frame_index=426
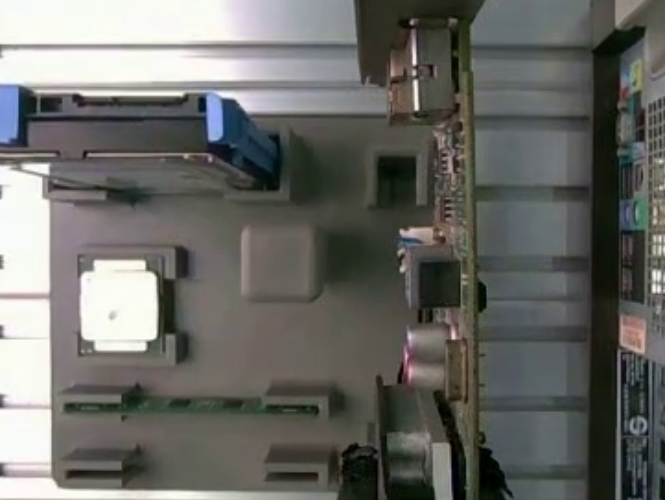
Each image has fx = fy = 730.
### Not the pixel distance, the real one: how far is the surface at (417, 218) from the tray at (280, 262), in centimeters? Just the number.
15.3

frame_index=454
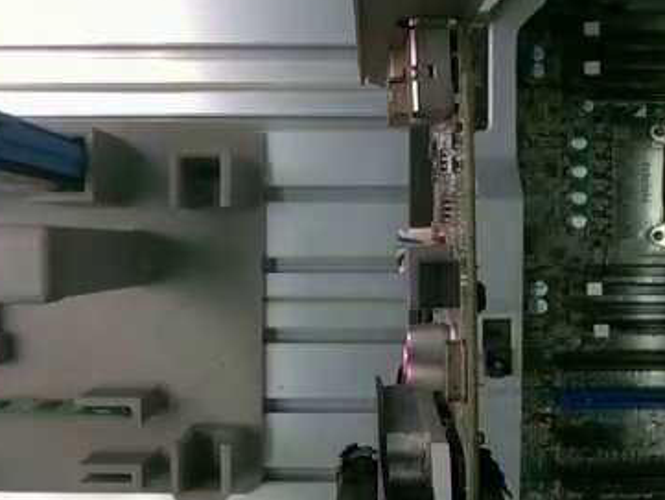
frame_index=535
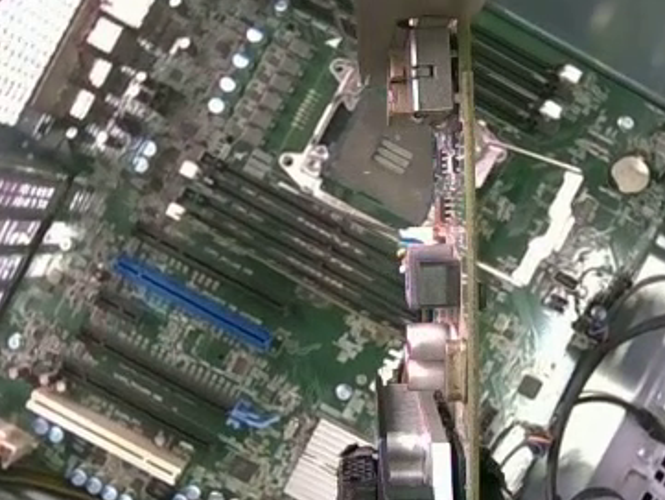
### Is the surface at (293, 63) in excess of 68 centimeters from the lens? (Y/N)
N

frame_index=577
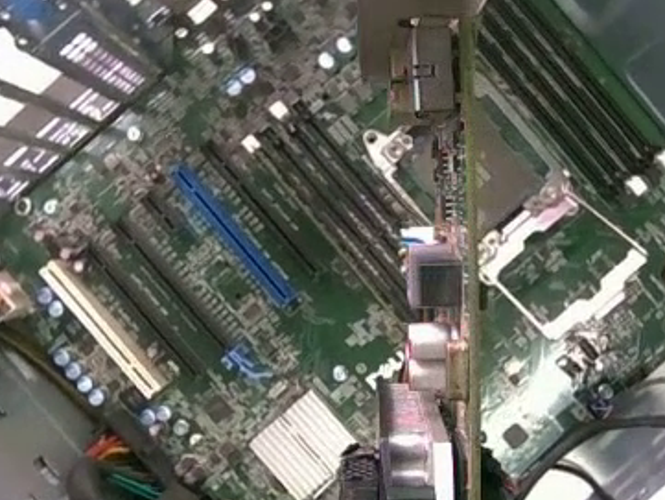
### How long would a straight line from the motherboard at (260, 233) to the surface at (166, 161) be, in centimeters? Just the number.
6.2

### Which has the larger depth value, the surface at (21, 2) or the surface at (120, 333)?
surface at (120, 333)

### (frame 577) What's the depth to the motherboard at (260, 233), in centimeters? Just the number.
38.3

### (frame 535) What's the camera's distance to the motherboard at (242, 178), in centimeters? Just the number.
38.1

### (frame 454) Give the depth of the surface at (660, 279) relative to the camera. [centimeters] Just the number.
37.7

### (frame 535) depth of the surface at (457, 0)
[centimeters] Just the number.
11.6

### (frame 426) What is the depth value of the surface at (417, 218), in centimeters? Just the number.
40.4

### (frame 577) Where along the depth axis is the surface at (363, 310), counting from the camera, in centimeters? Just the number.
38.1

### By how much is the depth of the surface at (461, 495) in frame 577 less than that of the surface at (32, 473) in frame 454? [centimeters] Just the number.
30.0

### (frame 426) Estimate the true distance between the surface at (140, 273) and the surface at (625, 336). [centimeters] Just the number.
26.1

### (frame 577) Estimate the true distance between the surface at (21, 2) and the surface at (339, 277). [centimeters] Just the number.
19.2

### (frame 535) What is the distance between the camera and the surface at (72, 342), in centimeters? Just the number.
39.1

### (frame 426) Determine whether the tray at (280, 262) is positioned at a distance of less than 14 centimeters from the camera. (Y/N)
N

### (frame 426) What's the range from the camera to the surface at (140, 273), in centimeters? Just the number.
39.9

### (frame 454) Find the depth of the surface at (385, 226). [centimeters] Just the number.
40.9

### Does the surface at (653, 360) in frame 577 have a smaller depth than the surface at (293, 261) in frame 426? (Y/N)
N

